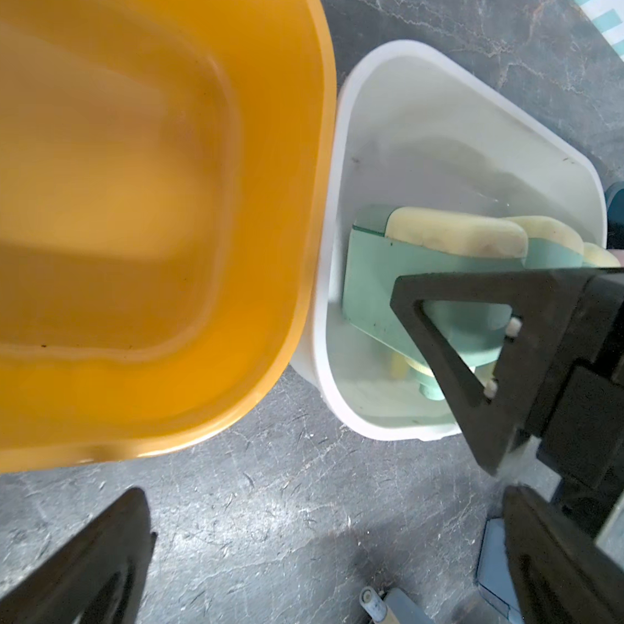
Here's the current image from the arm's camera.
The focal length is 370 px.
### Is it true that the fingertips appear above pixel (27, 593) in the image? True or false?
True.

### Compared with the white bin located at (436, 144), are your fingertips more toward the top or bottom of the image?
The fingertips are nearer the bottom of the image than the white bin located at (436, 144).

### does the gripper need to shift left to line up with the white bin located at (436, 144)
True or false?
false

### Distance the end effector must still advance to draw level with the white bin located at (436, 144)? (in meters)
Counting only the direction the gripper points, the white bin located at (436, 144) is ahead of the jaw tips by 0.184 meters.

